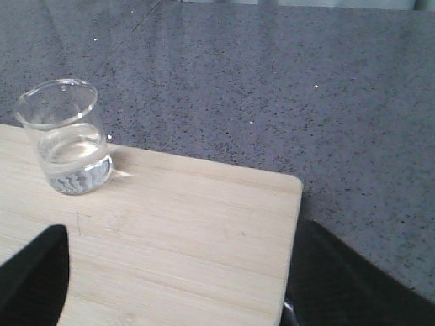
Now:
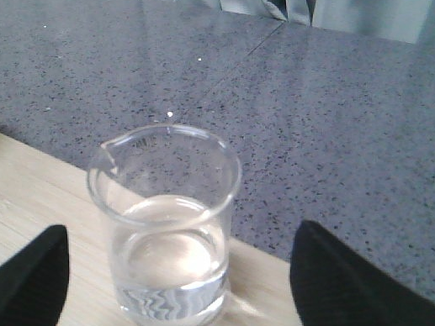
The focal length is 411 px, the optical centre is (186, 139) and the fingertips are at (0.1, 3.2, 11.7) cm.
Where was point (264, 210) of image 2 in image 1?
[142, 131]
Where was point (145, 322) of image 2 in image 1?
[67, 191]
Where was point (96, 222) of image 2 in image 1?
[31, 152]
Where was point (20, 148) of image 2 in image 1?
out of view
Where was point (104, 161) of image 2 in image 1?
[23, 104]
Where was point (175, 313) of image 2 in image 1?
[83, 182]
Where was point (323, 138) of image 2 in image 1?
[182, 81]
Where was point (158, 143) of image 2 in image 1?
[55, 92]
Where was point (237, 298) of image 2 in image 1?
[118, 171]
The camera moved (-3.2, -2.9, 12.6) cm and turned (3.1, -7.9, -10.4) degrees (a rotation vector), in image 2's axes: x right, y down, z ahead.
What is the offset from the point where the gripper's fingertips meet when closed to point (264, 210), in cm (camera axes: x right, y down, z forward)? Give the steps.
Same point in image 1: (142, 131)
Lens distortion: small
Without the rotation = (142, 131) rotated by (-3.1, 7.9, 10.4) degrees = (199, 150)
Shift in x = 199 - 264 = -65 px
Pixels from centre = 199 - 186 = 13 px
Depth = (focal length * move right - pixels from centre * move ahead) / shift = (411 * (-3.2) - 13 * 12.6) / (-65) = (-1315.2 - 163.8) / (-65) = -1479 / (-65) = 22.8 cm
Right of the camera = (x - centre x) * depth / focal length = (264 - 186) * 22.8 / 411 = 4.3 cm
Down from the camera = (y - centre y) * depth / focal length = (210 - 139) * 22.8 / 411 = 3.9 cm
Offset = (right, down, depth) - fingertips = (4.3, 3.9, 22.8) - (0.1, 3.2, 11.7) = (4.2, 0.7, 11.1) cm
Is that point where the fingertips would close? no
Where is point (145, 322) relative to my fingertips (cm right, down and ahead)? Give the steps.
Same point in image 1: (67, 191)
Lens distortion: small
Without the rotation = (67, 191) rotated by (-3.1, 7.9, 10.4) degrees = (116, 195)
Shift in y = 195 - 322 = -127 px
Pixels from centre = 195 - 139 = 56 px
Depth = (focal length * move down - pixels from centre * move ahead) / shift = (411 * (-2.9) - 56 * 12.6) / (-127) = (-1191.9 - 705.6) / (-127) = -1897.5 / (-127) = 14.9 cm
Right of the camera = (x - centre x) * depth / focal length = (145 - 186) * 14.9 / 411 = -1.5 cm
Down from the camera = (y - centre y) * depth / focal length = (322 - 139) * 14.9 / 411 = 6.6 cm
Offset = (right, down, depth) - fingertips = (-1.5, 6.6, 14.9) - (0.1, 3.2, 11.7) = (-1.6, 3.4, 3.2) cm
Is that point where the fingertips would close? no
